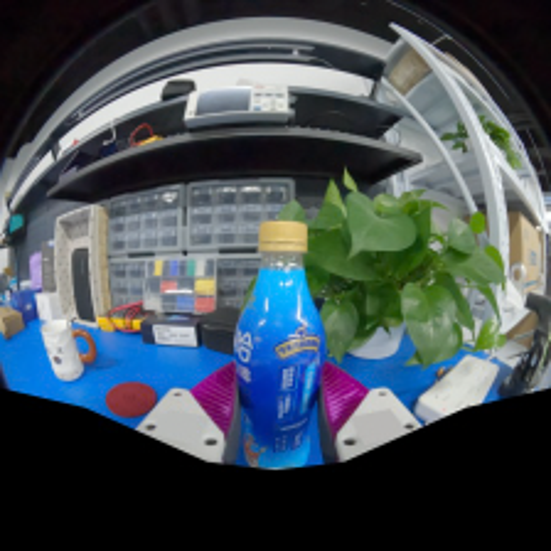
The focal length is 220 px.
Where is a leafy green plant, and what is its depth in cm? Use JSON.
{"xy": [382, 261], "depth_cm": 22.5}
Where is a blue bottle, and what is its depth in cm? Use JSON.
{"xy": [279, 335], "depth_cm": 9.5}
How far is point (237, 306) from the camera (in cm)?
54.7
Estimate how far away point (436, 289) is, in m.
0.180
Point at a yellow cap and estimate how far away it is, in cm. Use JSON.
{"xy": [276, 237], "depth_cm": 10.3}
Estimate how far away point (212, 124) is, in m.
0.344
